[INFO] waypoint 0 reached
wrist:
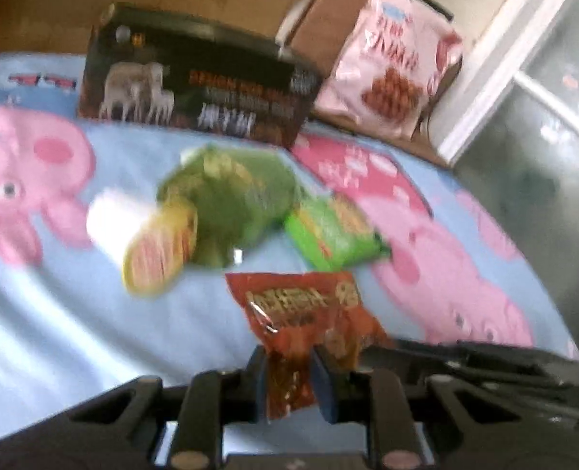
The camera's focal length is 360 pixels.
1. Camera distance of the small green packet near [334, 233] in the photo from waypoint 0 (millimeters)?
225 millimetres
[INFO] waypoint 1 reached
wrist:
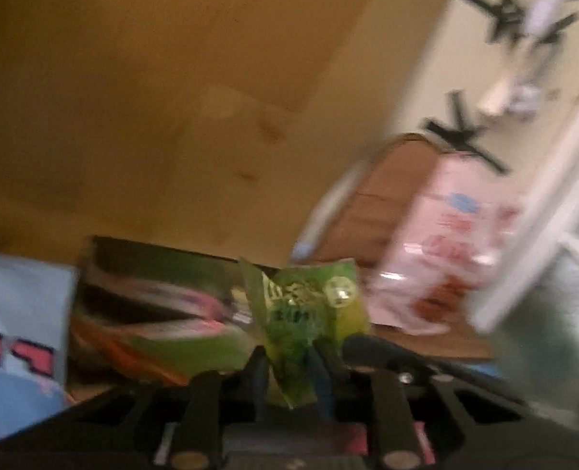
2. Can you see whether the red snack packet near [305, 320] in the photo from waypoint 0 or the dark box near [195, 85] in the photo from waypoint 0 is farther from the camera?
the dark box
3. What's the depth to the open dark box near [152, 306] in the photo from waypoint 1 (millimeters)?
181 millimetres
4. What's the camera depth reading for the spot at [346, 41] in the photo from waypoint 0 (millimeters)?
454 millimetres
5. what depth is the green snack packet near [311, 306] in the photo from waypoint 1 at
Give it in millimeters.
158 millimetres
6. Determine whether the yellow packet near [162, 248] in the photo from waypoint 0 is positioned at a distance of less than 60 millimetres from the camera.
no
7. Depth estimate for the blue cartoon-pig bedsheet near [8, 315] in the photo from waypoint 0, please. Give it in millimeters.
109 millimetres
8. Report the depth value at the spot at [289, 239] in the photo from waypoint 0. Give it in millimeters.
228 millimetres
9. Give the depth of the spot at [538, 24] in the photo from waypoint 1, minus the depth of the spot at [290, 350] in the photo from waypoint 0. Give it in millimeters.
107 millimetres
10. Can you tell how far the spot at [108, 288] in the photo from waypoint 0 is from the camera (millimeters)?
145 millimetres
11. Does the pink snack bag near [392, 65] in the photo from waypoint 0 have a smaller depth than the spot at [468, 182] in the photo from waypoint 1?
no
